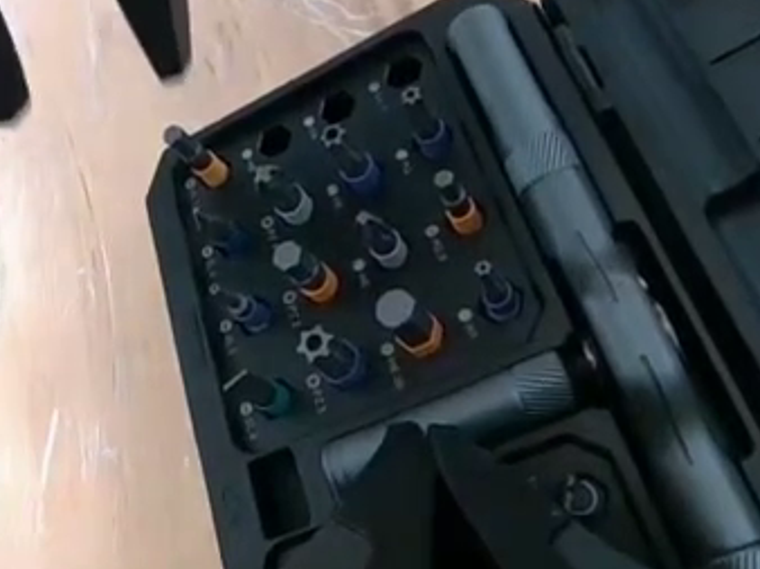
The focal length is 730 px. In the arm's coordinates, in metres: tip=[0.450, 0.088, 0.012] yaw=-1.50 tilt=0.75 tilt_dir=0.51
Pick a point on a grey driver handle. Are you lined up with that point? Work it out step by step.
Grey driver handle: pixel (590, 277)
Going straight down, the gripper lands at: (469, 487)
Gap right in the image ~ 0.024 m
Gap up in the image ~ 0.033 m
Image right, in the arm's axes = (cos(yaw), sin(yaw)) = (cos(-1.50), sin(-1.50)) = (0.071, -0.997)
Image up, in the arm's axes = (-sin(yaw), cos(yaw)) = (0.997, 0.071)
Move = gap right * image right + gap up * image up = 0.024 * (0.071, -0.997) + 0.033 * (0.997, 0.071) = (0.035, -0.022) m
Goal = tip + move = (0.450, 0.088) + (0.035, -0.022) = (0.485, 0.066) m
Distance to move = sqrt(0.035**2 + (-0.022)**2) = 0.041 m
Lined up (within 0.02 m)? 0.041 >= 0.02, so no
